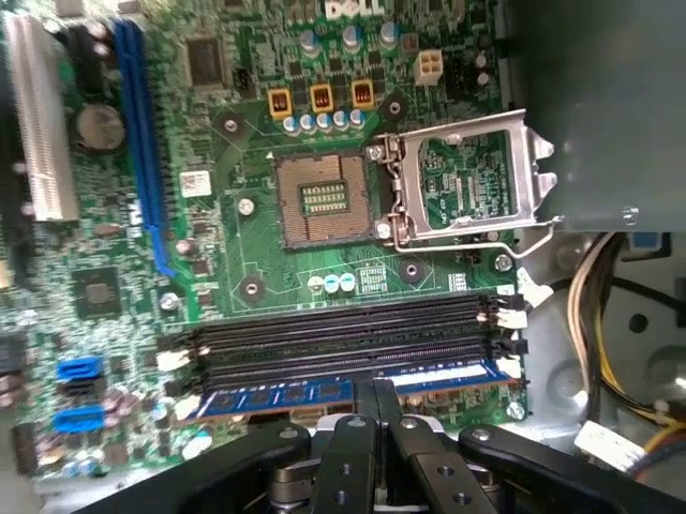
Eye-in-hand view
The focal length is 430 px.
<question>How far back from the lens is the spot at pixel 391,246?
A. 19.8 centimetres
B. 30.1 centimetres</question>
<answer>A.</answer>
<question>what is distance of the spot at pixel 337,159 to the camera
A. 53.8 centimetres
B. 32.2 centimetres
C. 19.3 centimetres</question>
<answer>C.</answer>
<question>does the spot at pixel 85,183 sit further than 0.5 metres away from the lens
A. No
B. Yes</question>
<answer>A.</answer>
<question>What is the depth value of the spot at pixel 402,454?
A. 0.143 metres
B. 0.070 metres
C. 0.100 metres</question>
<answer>C.</answer>
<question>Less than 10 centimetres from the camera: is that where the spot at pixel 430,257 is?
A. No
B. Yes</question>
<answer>A.</answer>
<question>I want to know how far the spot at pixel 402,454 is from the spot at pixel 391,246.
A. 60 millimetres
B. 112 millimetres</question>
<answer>B.</answer>
